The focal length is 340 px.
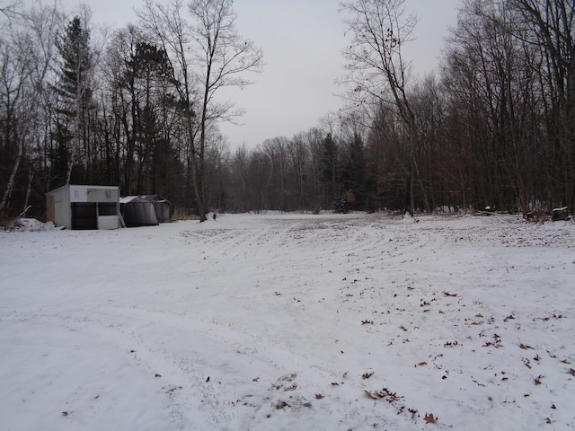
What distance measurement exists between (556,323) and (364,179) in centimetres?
4440

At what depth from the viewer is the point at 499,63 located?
22.6 meters

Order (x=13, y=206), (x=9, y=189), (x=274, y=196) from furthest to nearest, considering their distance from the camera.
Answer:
1. (x=274, y=196)
2. (x=13, y=206)
3. (x=9, y=189)

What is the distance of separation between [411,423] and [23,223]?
22.6 meters

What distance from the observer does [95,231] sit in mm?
19406

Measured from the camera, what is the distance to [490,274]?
23.1ft

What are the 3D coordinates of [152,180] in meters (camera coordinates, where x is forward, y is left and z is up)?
(37.25, 14.60, 3.74)

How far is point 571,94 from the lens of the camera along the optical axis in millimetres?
14703

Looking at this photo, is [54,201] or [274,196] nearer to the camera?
[54,201]

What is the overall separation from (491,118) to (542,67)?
181 inches

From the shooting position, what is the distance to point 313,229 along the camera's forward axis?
1875 centimetres

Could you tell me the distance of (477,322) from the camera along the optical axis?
4875 mm

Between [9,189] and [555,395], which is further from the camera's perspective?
[9,189]

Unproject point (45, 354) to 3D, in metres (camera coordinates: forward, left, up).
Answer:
(4.20, 2.95, -1.69)

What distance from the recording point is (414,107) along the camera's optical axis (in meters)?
36.0

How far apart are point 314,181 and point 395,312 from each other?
54513 millimetres

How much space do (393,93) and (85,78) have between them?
2210 centimetres

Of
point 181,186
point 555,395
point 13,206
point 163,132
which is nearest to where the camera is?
point 555,395

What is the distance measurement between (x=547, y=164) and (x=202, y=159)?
2120 centimetres

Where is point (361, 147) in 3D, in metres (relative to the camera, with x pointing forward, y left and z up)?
(51.19, -11.00, 10.07)

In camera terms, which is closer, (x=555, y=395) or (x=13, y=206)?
(x=555, y=395)

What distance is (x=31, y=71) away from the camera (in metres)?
21.7

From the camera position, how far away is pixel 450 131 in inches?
1178
